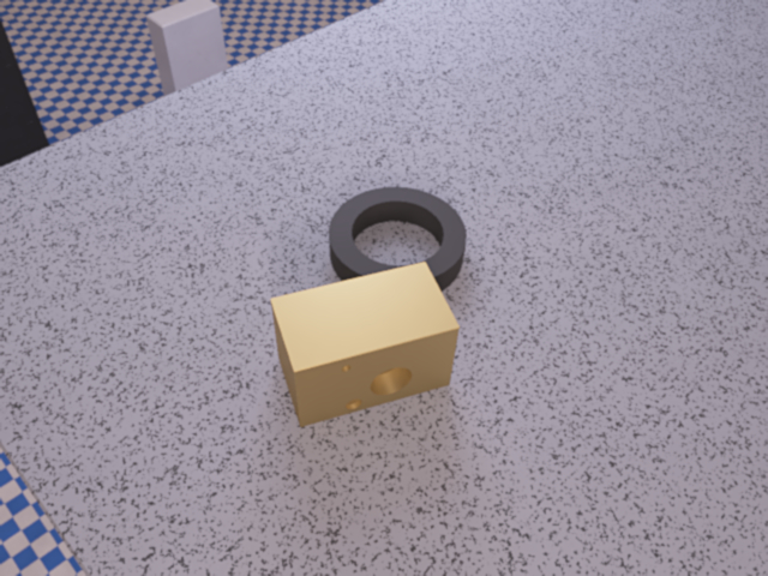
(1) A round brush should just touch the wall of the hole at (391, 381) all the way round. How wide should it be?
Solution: 30mm
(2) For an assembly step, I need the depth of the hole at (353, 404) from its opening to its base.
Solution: 4mm
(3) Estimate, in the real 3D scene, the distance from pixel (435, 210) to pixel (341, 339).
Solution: 191mm
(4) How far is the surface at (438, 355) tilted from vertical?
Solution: 0 degrees
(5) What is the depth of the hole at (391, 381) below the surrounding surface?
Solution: 17mm
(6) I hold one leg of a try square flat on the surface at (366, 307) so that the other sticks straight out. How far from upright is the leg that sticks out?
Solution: 0 degrees
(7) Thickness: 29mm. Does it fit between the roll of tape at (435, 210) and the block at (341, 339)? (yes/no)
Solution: No
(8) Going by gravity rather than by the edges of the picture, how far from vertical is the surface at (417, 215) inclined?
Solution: 0 degrees
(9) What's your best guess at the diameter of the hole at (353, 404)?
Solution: 12mm
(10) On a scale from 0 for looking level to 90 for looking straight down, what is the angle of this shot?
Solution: 48 degrees
